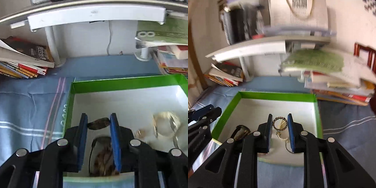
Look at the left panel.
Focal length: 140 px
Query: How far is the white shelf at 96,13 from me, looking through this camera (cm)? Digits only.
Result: 19.4
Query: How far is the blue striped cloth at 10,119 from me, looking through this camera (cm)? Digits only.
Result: 31.7
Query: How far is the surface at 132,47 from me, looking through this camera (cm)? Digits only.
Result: 53.8
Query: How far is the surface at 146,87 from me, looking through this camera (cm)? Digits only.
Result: 30.9
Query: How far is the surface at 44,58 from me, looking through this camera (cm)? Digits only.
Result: 43.7
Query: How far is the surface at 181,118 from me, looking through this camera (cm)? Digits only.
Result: 27.4
